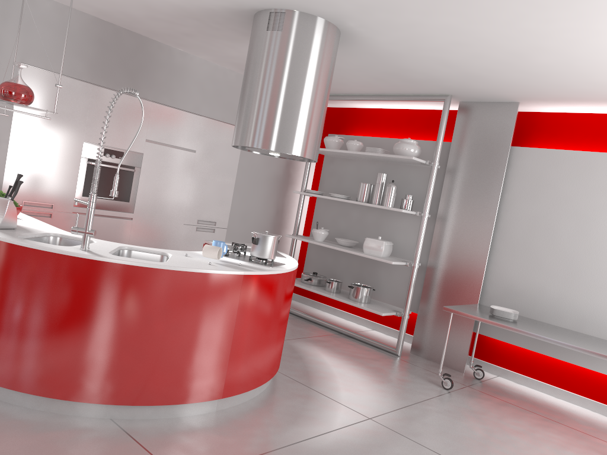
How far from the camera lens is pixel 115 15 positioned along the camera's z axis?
4425 millimetres

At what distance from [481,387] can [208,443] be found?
281 centimetres

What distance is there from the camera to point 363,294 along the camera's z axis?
5.42 meters

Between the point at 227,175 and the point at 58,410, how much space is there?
3.53 metres

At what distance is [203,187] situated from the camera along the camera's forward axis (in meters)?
5.73

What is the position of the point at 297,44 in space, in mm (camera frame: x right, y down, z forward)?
(-42, -1239, 3550)

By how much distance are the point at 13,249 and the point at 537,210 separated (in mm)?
4147

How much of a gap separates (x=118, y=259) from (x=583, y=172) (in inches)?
152

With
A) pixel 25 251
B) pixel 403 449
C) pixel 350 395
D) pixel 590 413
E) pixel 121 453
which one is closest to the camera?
pixel 121 453

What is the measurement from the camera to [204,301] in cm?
297

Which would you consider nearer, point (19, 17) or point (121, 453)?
point (121, 453)

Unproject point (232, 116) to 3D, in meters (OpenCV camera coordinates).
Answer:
(-0.79, -1.24, 5.85)

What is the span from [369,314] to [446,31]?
3.63 m

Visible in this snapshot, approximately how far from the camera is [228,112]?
19.0ft

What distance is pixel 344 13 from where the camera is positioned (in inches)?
135

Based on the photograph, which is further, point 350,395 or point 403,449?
point 350,395

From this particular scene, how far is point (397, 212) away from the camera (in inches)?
225

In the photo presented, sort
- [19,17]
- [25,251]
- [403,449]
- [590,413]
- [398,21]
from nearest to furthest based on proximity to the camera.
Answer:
[25,251], [403,449], [398,21], [19,17], [590,413]

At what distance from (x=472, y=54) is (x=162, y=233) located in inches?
134

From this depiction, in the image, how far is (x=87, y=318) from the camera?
2758mm

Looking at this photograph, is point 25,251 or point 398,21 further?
point 398,21

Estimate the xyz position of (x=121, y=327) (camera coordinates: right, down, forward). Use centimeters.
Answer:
(-97, 53, 280)

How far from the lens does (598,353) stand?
3.65m
